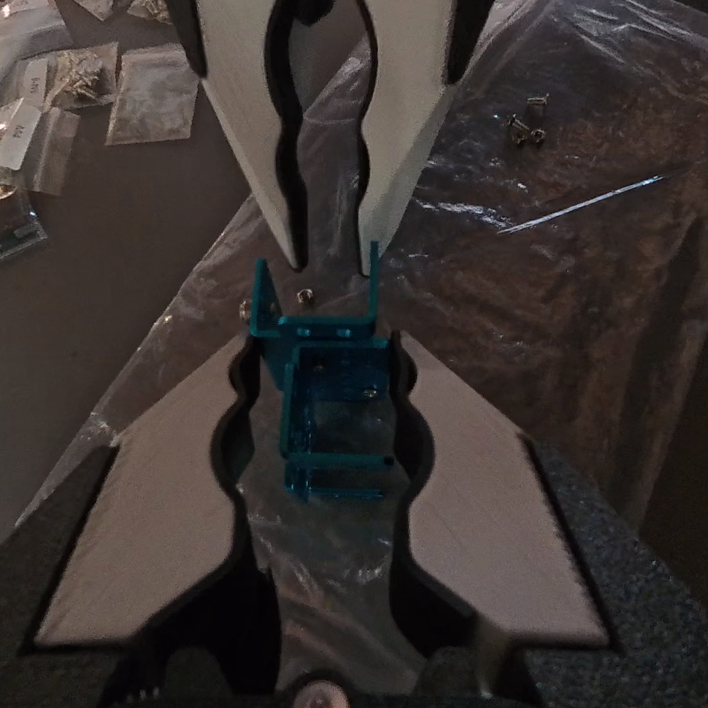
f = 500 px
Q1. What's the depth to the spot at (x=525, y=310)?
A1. It's about 18.5 centimetres away.

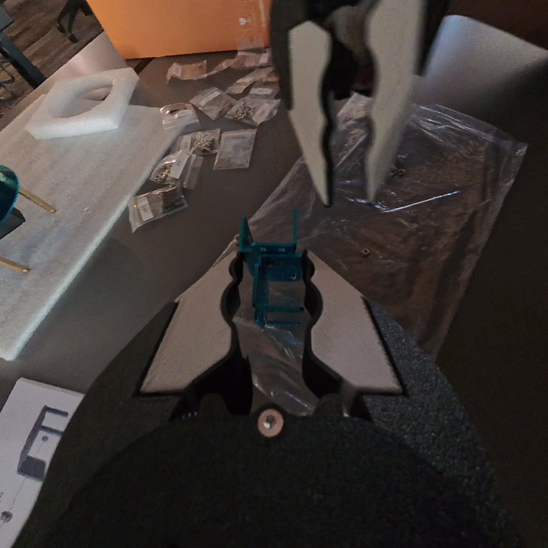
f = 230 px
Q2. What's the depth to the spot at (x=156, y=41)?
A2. It's about 34.5 centimetres away.

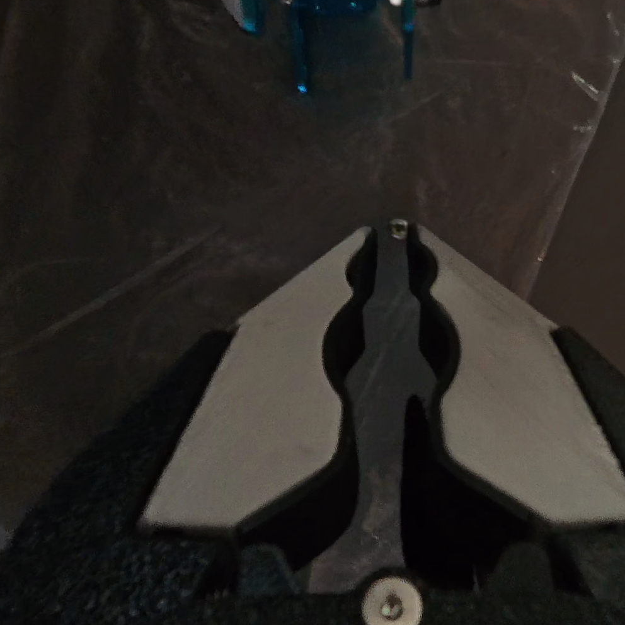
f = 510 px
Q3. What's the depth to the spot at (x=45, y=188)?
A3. It's about 17.2 centimetres away.

